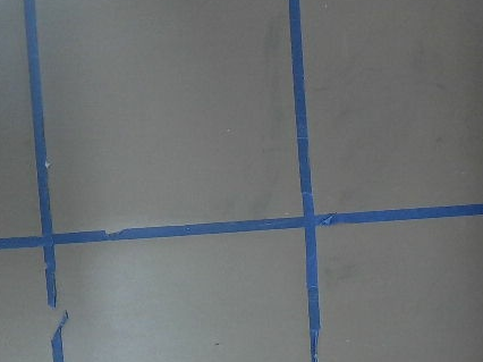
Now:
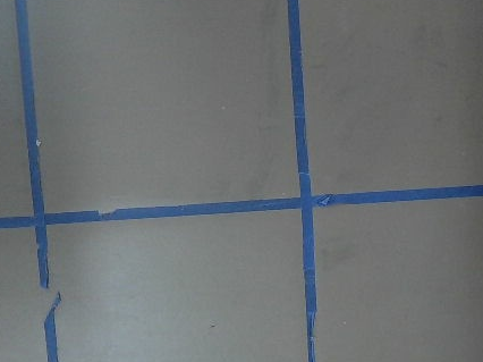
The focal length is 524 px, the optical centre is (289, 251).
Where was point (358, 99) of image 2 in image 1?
[360, 120]
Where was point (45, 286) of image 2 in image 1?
[53, 305]
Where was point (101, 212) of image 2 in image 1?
[108, 232]
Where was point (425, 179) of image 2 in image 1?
[426, 199]
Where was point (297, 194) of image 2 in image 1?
[300, 213]
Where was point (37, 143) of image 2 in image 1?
[46, 165]
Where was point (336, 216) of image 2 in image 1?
[338, 235]
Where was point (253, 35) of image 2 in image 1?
[257, 59]
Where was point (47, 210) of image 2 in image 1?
[55, 230]
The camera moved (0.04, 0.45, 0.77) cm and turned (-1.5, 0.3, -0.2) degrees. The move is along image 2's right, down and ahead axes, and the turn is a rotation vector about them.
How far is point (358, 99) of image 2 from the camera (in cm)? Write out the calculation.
In image 1: (360, 120)
Lens distortion: small
Corrected for the turn = (360, 120) rotated by (1.5, -0.3, 0.2) degrees = (358, 106)
Parallax in y = 106 − 99 = 7 px, too small to triangulate
Depth ≈ 47.1 cm
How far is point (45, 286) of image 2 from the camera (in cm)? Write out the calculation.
In image 1: (53, 305)
Lens distortion: small
Corrected for the turn = (53, 305) rotated by (1.5, -0.3, 0.2) degrees = (50, 290)
Parallax in x = 50 − 45 = 5 px, too small to triangulate
Depth ≈ 48.6 cm
